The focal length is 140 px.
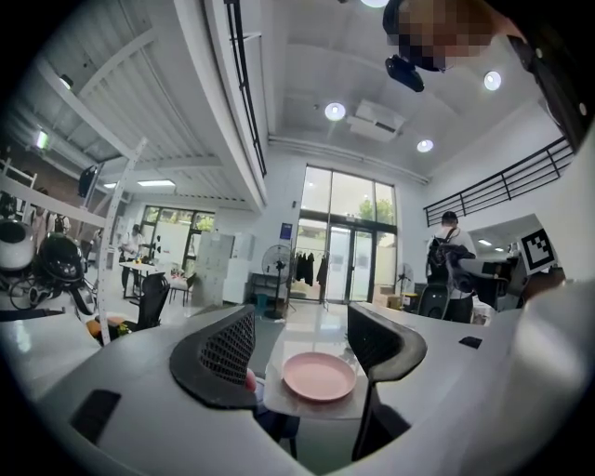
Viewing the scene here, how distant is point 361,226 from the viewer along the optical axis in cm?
429.2

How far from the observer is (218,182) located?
274.5cm

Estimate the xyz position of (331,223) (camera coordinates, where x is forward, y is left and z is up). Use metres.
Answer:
(4.200, -0.889, 0.394)

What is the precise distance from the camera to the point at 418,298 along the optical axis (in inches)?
123.02

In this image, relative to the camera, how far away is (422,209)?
444.5 cm

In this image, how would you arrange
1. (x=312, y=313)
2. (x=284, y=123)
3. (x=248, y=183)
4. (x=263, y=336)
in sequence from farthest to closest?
(x=284, y=123) → (x=312, y=313) → (x=248, y=183) → (x=263, y=336)

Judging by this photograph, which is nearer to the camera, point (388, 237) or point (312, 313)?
point (312, 313)

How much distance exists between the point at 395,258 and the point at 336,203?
2.783 metres

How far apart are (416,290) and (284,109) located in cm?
695.6

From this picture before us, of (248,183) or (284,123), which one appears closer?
(248,183)

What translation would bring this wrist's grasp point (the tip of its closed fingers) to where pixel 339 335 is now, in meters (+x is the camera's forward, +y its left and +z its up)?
(0.588, -0.208, -0.513)

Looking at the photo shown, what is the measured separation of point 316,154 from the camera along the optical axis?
433.9 centimetres

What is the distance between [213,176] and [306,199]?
2.614 metres

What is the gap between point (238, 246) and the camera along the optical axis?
318.2 centimetres

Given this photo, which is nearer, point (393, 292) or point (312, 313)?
point (312, 313)

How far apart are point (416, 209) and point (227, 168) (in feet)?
19.619

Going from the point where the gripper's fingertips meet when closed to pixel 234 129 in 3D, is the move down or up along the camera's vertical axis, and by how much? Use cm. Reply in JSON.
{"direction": "up", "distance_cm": 137.9}

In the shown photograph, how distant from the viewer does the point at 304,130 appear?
169.76 inches

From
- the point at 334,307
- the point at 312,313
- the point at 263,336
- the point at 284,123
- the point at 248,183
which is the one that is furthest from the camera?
the point at 284,123

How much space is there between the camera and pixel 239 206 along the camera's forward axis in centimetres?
363.9

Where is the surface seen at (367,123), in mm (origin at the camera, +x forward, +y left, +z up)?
(3082, -1824, 3164)

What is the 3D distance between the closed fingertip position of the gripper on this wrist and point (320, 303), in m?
4.057

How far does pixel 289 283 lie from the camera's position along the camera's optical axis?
3196 mm

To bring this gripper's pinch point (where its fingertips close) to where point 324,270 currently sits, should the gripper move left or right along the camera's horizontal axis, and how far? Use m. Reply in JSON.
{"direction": "right", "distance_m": 0.591}

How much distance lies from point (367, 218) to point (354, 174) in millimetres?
1653

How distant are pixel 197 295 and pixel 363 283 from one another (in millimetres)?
4564

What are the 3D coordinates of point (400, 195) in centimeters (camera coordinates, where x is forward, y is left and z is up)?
(444.3, -358.6, 149.8)
